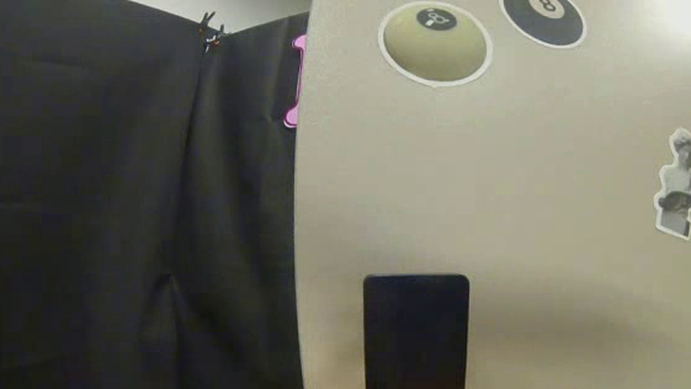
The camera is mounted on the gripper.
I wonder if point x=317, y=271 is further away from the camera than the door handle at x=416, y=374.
yes

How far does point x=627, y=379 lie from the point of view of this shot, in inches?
~4.3 inches

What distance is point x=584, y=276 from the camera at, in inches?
~4.8 inches

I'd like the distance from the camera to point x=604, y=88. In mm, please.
~135 millimeters

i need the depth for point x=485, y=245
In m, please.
~0.126 meters

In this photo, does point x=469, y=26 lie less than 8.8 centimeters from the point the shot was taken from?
no

